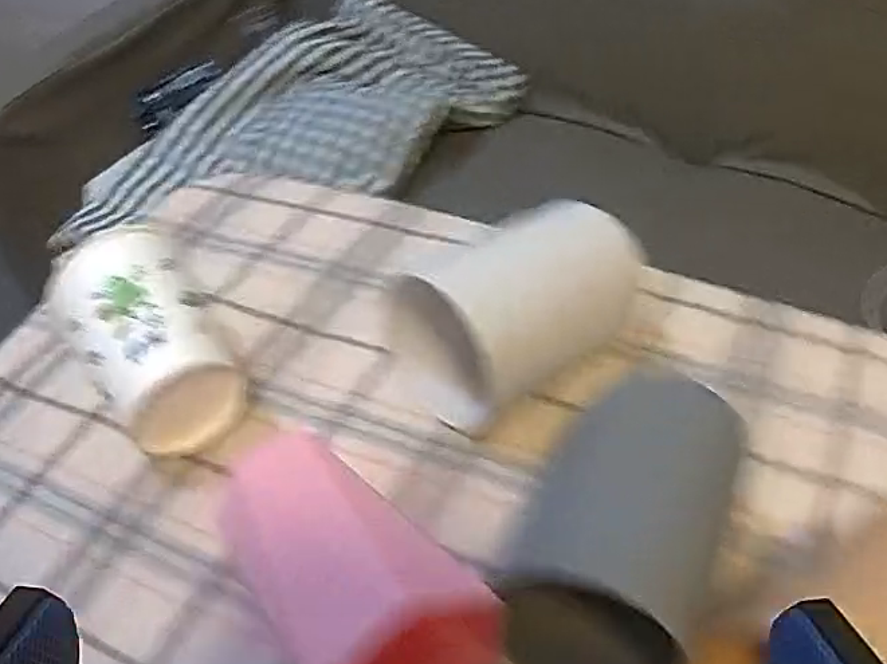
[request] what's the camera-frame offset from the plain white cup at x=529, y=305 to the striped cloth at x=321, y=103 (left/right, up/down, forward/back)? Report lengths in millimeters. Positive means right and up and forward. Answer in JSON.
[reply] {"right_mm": -156, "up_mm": 258, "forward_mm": 545}
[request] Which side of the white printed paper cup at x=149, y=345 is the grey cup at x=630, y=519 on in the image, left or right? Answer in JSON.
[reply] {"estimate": "right"}
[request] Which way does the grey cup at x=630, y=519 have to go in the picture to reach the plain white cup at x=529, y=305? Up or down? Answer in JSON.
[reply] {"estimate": "up"}
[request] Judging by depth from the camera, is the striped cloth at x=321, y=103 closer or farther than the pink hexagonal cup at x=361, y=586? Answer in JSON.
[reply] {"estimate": "farther"}
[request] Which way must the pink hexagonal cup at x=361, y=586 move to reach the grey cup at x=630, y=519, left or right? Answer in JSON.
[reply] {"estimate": "right"}
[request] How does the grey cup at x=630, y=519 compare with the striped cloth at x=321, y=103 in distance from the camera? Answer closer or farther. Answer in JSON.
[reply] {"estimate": "closer"}
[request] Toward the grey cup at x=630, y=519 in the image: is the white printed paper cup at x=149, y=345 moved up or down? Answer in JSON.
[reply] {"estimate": "down"}
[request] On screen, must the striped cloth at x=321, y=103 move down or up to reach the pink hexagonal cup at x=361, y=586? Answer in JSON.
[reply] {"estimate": "down"}
